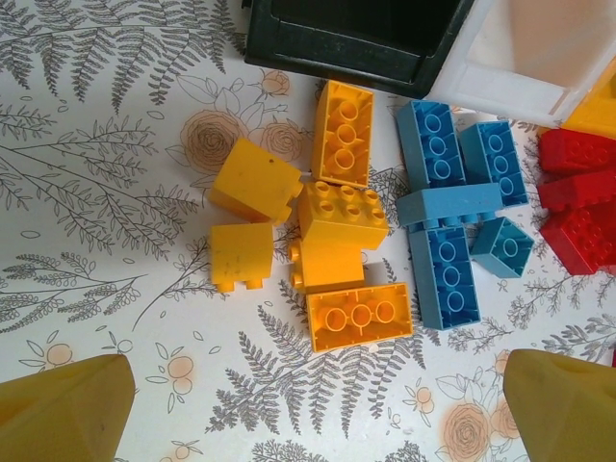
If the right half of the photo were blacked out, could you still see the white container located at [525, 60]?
no
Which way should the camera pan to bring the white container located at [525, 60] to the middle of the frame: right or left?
right
